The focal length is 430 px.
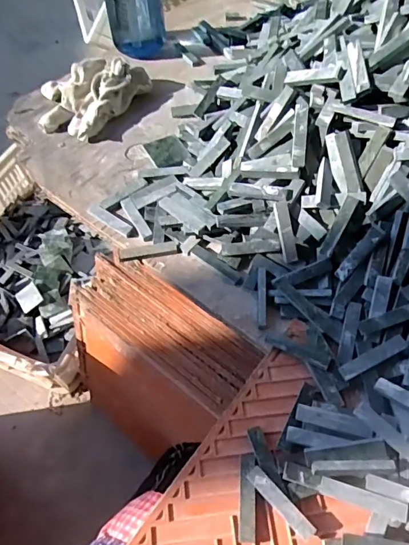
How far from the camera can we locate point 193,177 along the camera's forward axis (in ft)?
1.71

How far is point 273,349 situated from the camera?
1.381 ft

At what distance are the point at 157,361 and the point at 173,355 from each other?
0.078 feet

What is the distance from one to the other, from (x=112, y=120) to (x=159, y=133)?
0.218 ft

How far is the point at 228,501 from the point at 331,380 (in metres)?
0.14

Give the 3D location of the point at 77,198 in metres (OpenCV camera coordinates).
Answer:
(-0.149, -0.087, 0.513)

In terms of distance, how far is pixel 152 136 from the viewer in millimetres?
564

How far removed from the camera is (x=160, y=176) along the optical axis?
0.53 m

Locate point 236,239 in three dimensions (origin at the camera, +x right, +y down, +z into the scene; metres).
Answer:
(0.035, -0.037, 0.483)

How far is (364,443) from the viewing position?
1.163 feet

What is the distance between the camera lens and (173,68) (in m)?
0.63

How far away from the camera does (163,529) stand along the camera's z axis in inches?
13.85

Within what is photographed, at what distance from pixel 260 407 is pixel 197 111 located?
38.8 centimetres

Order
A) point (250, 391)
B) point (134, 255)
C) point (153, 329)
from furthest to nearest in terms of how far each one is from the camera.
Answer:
1. point (153, 329)
2. point (134, 255)
3. point (250, 391)

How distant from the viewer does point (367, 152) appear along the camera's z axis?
41.7 cm

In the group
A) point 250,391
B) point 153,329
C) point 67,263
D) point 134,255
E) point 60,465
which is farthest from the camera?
point 67,263

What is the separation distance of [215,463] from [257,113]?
0.36 meters

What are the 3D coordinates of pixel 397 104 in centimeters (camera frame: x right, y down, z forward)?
(17.9, -15.5, 40.3)

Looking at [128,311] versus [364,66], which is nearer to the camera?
[364,66]

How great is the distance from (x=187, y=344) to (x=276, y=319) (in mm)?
206

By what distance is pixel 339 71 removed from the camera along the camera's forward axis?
409 millimetres

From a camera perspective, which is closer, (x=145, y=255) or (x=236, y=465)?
(x=236, y=465)
